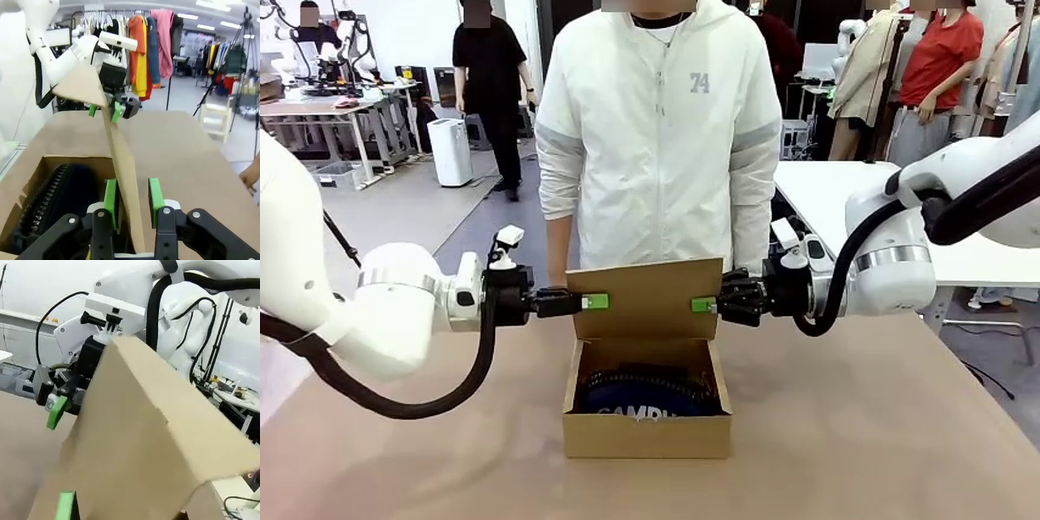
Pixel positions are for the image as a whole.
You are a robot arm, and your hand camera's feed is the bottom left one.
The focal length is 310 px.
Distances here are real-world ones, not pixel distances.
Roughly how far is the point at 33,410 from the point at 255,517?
0.67m

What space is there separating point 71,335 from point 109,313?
0.07 metres

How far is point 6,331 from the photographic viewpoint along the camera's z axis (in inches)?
137.39

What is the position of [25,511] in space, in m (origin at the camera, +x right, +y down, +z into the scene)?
(-0.143, 0.167, 0.386)

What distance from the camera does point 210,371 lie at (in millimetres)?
2676

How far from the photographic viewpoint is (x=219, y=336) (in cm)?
255.8

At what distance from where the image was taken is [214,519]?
0.52 meters

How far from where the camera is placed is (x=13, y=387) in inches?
129.69

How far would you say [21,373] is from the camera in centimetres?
355.0

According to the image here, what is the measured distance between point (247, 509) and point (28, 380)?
3.03 meters

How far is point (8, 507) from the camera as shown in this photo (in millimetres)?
381

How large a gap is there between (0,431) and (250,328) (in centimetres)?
289.4

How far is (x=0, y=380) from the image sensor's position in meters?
3.26

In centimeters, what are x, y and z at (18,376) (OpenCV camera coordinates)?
(-131.1, -18.3, 348.1)

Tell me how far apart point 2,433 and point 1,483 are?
168 millimetres

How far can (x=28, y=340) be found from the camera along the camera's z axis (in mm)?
3589

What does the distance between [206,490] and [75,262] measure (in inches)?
143.03

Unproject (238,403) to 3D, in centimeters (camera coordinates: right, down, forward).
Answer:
(84.3, 8.8, 230.5)

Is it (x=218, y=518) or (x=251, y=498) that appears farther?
(x=251, y=498)
